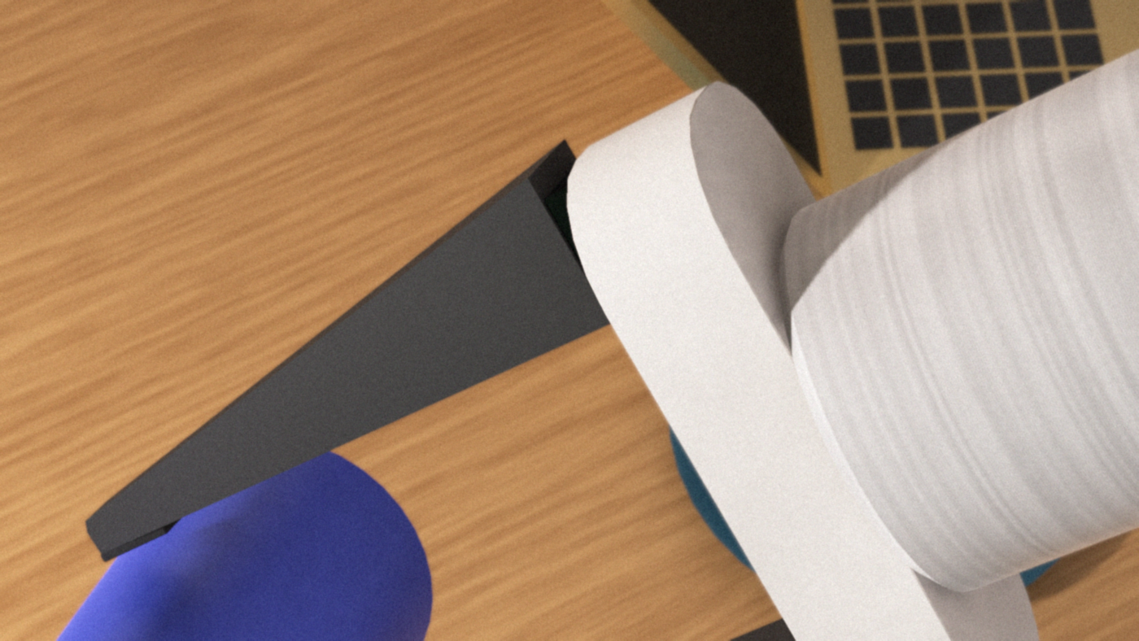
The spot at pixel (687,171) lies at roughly 36.0 centimeters from the camera.
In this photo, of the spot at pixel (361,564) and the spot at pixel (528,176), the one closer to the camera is the spot at pixel (528,176).
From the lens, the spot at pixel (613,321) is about 36.7 centimeters away.
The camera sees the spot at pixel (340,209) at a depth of 91.5 centimeters.
